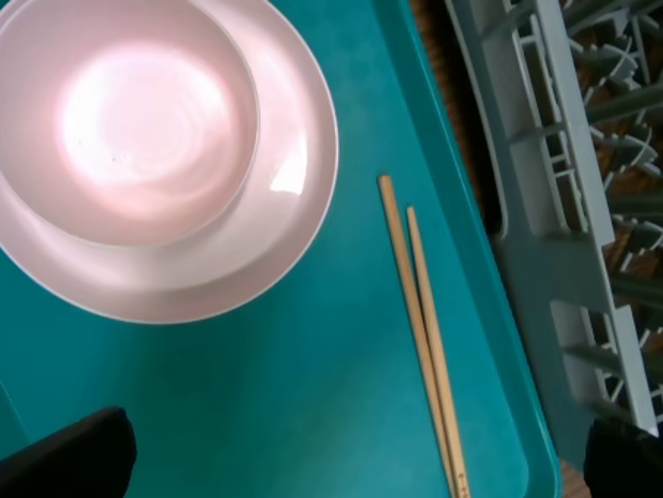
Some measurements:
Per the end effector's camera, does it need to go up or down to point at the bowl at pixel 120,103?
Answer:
up
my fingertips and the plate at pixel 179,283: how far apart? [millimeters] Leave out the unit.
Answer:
199
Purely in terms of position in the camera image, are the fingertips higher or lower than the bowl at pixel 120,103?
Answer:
lower
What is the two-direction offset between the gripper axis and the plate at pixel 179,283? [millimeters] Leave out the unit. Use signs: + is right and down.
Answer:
(-101, 54)
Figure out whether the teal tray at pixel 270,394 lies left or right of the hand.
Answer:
left
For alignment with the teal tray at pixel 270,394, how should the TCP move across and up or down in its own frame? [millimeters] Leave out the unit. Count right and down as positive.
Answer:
(-55, 124)
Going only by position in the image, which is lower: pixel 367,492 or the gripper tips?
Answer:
pixel 367,492
